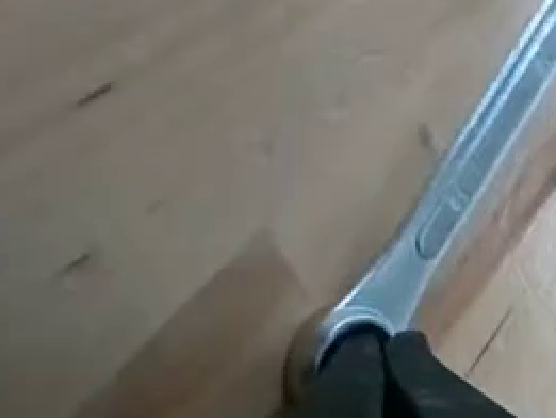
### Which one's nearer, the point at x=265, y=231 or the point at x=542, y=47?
The point at x=265, y=231

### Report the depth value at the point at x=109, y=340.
Roughly 8.9 cm

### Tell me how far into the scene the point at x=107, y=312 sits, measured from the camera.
Roughly 8.9 cm

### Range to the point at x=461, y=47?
Roughly 13.0 cm

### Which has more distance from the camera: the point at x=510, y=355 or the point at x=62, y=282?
The point at x=510, y=355

